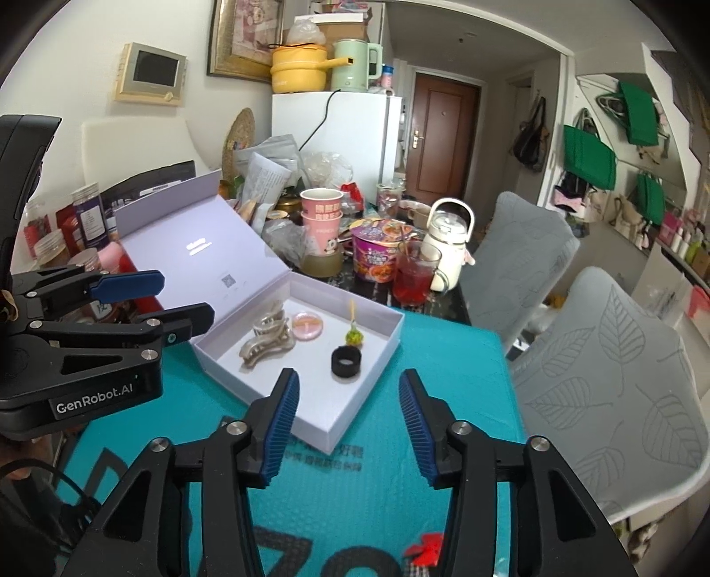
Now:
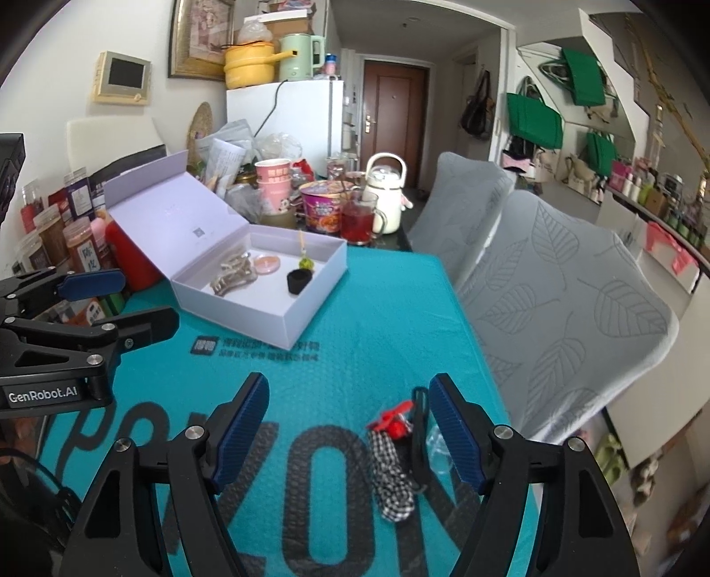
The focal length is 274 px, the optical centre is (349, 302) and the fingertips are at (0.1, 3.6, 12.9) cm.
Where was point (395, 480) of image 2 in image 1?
out of view
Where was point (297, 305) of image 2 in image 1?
[341, 393]
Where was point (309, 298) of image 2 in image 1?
[355, 385]
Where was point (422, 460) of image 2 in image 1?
out of view
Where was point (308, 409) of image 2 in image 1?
[346, 528]
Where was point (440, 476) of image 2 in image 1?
out of view
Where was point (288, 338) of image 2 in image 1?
[329, 437]
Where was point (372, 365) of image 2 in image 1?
[419, 482]
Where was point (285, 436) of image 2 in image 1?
[319, 553]
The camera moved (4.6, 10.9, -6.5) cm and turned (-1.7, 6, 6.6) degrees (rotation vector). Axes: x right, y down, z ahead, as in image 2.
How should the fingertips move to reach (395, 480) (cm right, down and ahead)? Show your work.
Match in image 1: out of view, so can't triangulate
Estimated depth: about 20.3 cm
Right of the camera: about 4.1 cm
Down from the camera: about 15.7 cm
From the fingertips = (right, down, depth) - fingertips = (4.1, 15.7, 20.3) - (0.1, 3.6, 12.9) = (4.0, 12.1, 7.4) cm
Between the fingers? no
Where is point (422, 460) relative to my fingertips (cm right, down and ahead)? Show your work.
Match in image 1: out of view, so can't triangulate
Estimated depth: about 21.6 cm
Right of the camera: about 6.7 cm
Down from the camera: about 14.6 cm
From the fingertips = (right, down, depth) - fingertips = (6.7, 14.6, 21.6) - (0.1, 3.6, 12.9) = (6.6, 11.0, 8.7) cm
Between the fingers? no
